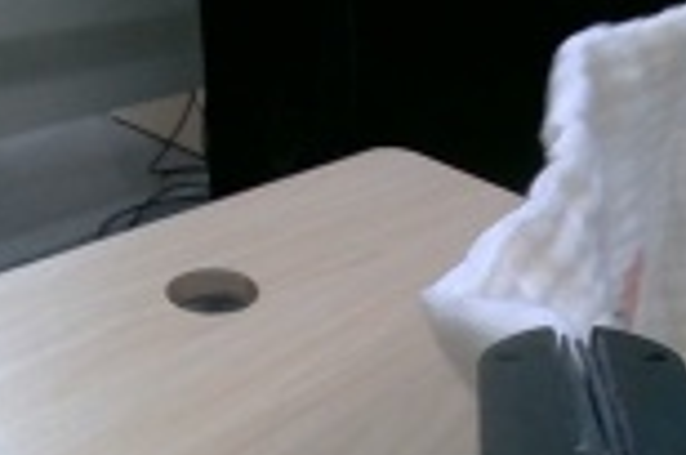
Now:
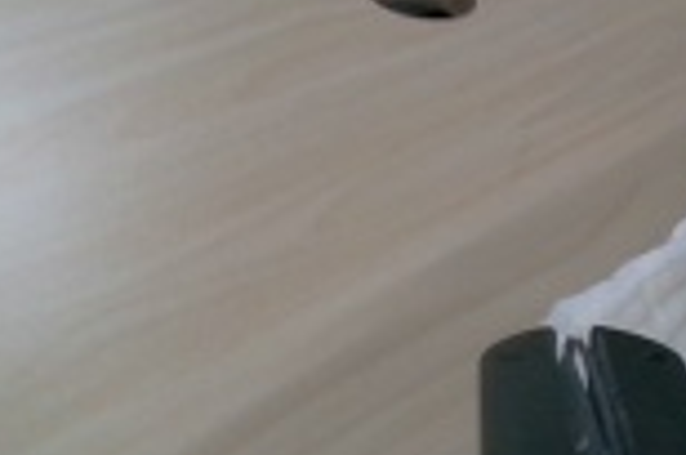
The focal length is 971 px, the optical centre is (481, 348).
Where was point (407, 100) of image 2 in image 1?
[195, 377]
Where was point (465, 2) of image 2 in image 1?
[249, 295]
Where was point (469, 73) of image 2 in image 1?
[248, 350]
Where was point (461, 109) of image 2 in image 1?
[237, 379]
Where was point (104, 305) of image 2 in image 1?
out of view
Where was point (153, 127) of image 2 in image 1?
out of view
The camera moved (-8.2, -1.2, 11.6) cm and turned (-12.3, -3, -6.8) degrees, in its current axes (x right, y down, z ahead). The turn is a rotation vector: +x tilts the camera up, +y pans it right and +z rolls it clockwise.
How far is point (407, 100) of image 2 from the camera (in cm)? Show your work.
In image 1: (195, 377)
Lens distortion: small
With the camera's turn undone = (195, 377) rotated by (12.3, 3, 6.8) degrees = (255, 136)
Disparity in x = 255 - 407 = -152 px
Pixels from centre = 255 - 481 = -226 px
Depth = (focal length · move right - pixels from centre · move ahead) / disparity = (971 · (-8.2) - (-226) · 11.6) / (-152) = (-7962.2 - (-2621.6)) / (-152) = -5340.6 / (-152) = 35.1 cm
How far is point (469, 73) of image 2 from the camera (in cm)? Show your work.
In image 1: (248, 350)
Lens distortion: small
With the camera's turn undone = (248, 350) rotated by (12.3, 3, 6.8) degrees = (310, 115)
Disparity in x = 310 - 469 = -159 px
Pixels from centre = 310 - 481 = -171 px
Depth = (focal length · move right - pixels from centre · move ahead) / disparity = (971 · (-8.2) - (-171) · 11.6) / (-159) = (-7962.2 - (-1983.6)) / (-159) = -5978.6 / (-159) = 37.6 cm
